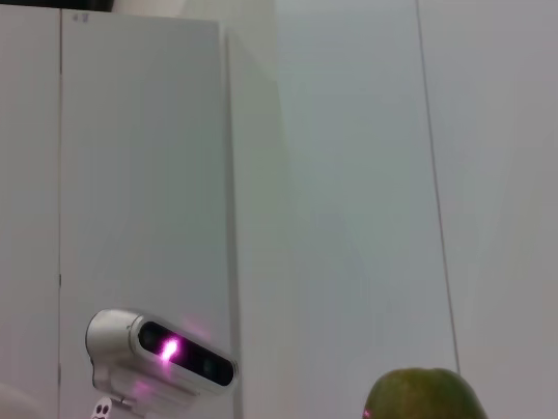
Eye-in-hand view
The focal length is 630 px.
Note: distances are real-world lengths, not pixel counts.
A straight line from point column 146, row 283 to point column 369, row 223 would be 0.501 meters long.
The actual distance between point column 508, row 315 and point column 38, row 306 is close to 0.749 meters.
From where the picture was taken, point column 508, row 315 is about 0.484 meters away.
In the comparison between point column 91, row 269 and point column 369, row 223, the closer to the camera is point column 369, row 223.
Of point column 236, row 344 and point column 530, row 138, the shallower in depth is point column 530, row 138.
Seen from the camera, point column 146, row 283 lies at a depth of 1.045 meters.
